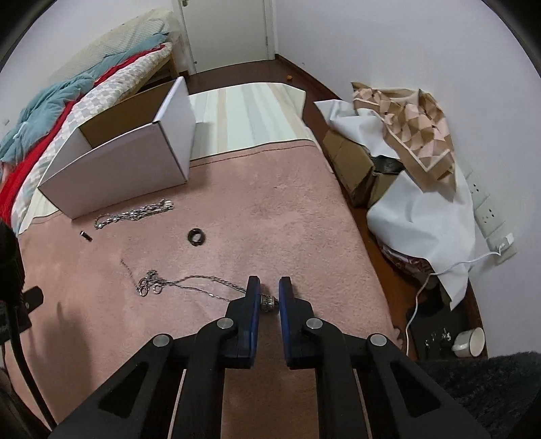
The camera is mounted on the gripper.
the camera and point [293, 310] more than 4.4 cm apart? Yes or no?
Yes

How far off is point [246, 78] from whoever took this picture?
137.2 cm

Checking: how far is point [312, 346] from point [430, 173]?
56.3 cm

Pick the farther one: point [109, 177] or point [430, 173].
Point [430, 173]

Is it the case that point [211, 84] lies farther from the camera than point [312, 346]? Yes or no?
Yes

